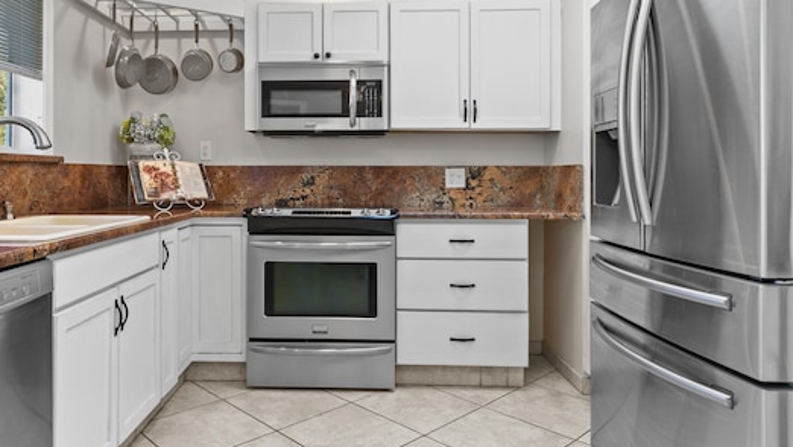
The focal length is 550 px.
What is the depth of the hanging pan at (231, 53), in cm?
332.0
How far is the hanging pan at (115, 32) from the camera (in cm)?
306.1
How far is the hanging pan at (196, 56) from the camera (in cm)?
328.5
